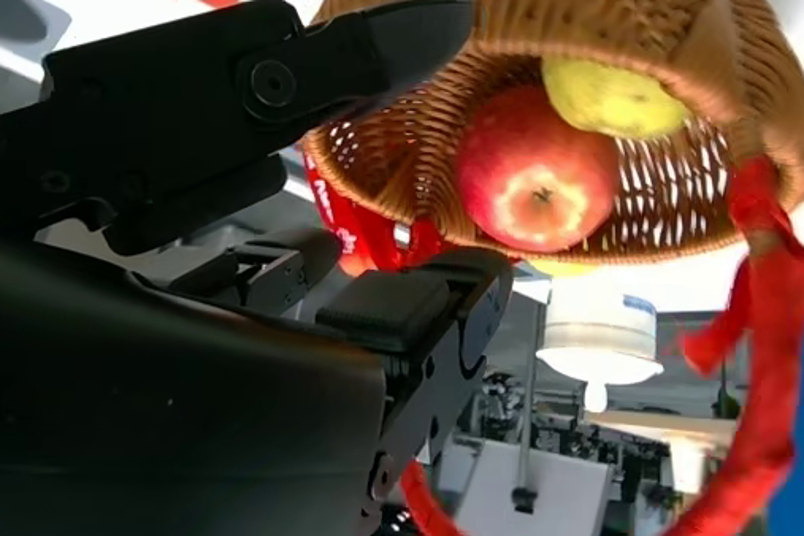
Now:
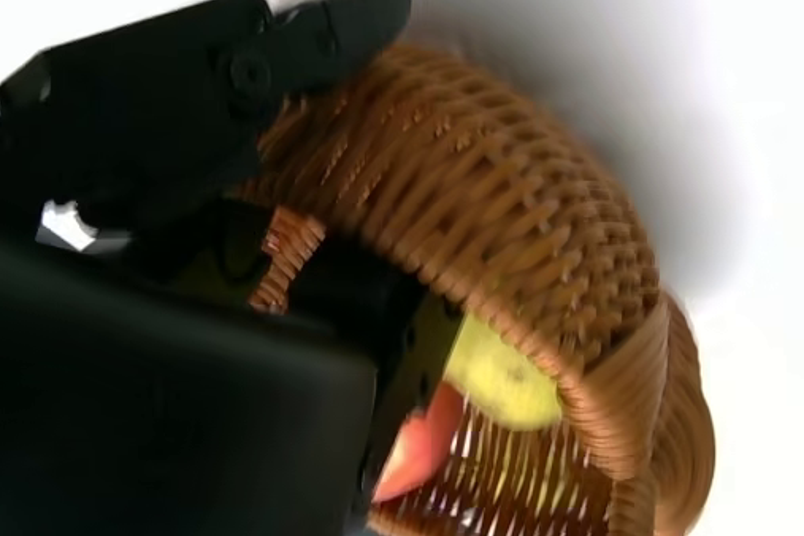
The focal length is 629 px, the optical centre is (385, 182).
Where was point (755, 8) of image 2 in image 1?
out of view
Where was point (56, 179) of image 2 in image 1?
on the gripper
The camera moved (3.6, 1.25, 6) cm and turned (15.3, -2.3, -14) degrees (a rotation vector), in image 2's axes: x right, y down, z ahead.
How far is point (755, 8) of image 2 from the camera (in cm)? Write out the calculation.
Same point in image 1: out of view, so can't triangulate
Depth ≈ 15.6 cm
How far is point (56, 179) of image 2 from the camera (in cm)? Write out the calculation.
Same point in image 1: it moves with the camera, so can't triangulate
Depth ≈ 9.6 cm
